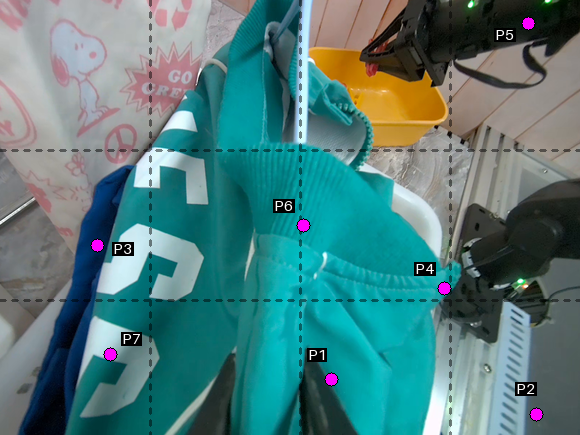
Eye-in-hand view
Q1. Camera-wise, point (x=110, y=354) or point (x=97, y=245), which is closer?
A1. point (x=110, y=354)

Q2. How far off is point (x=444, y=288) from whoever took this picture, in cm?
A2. ~10.5 cm

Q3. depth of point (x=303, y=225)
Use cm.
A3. ~8.6 cm

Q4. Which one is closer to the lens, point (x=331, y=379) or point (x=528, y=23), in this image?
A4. point (x=331, y=379)

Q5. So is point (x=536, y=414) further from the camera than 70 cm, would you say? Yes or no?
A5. no

